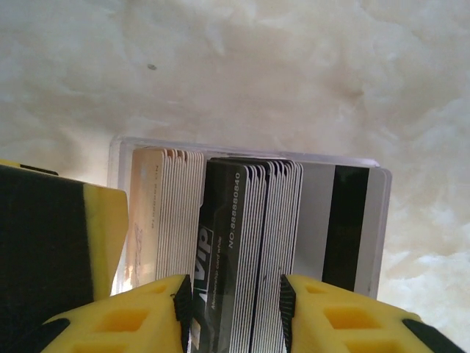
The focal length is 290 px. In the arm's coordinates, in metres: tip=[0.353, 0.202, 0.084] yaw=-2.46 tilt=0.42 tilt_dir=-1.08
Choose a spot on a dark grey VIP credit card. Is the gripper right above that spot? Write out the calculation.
Dark grey VIP credit card: pixel (221, 216)
Spot straight below the gripper: (235, 282)
Gap right in the image ~ -0.004 m
Gap up in the image ~ 0.022 m
Image right, in the arm's axes = (cos(yaw), sin(yaw)) = (cos(-2.46), sin(-2.46)) = (-0.777, -0.630)
Image up, in the arm's axes = (-sin(yaw), cos(yaw)) = (0.630, -0.777)
Move = gap right * image right + gap up * image up = -0.004 * (-0.777, -0.630) + 0.022 * (0.630, -0.777) = (0.017, -0.015) m
Target = tip + move = (0.353, 0.202) + (0.017, -0.015) = (0.370, 0.187) m
Distance to move = sqrt(0.017**2 + (-0.015)**2) = 0.023 m
Lined up (within 0.02 m)? 0.023 >= 0.02, so no
